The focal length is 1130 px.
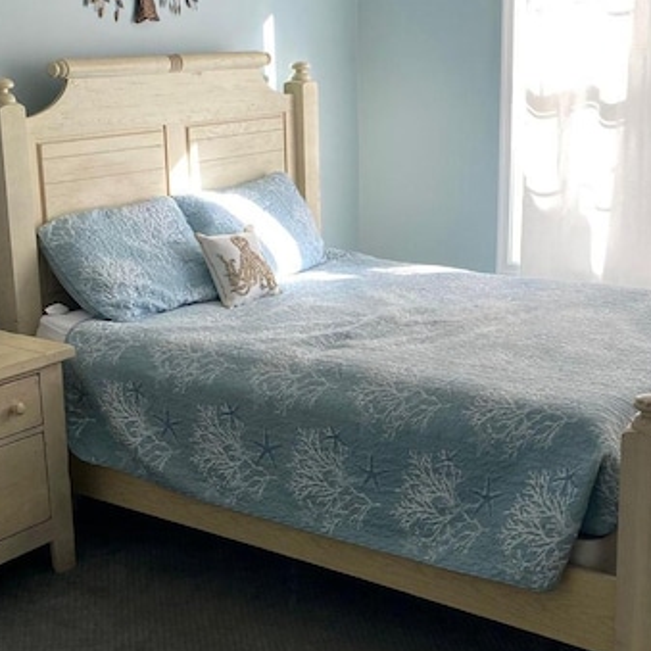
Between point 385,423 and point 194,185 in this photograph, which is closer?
point 385,423

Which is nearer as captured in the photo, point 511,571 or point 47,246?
point 511,571

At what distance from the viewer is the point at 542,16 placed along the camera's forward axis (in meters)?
4.37

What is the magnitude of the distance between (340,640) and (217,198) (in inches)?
66.9

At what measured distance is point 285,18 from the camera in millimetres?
4600

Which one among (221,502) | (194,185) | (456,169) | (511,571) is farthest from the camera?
(456,169)

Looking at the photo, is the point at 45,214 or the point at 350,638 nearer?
the point at 350,638

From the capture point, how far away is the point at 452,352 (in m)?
3.09

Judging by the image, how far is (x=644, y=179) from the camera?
4284 mm

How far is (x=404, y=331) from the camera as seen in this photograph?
3.33m

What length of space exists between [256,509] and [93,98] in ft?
4.98

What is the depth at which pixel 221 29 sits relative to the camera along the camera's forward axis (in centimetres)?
432

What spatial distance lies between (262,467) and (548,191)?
206cm

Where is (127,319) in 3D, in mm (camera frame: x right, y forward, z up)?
(-599, 3521, 21)

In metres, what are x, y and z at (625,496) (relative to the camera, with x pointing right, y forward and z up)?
(0.64, 2.43, -0.37)

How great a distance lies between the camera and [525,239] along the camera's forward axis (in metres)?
4.65

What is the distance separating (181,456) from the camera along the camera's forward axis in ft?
10.4

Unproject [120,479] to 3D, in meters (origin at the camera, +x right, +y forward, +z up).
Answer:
(-0.59, 3.40, -0.44)

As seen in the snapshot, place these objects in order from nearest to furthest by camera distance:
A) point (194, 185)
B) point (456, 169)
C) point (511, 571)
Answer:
1. point (511, 571)
2. point (194, 185)
3. point (456, 169)

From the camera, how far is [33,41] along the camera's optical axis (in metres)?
3.67

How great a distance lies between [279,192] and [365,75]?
1046 mm

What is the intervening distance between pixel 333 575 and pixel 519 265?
74.7 inches

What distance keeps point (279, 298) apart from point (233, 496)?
890 mm
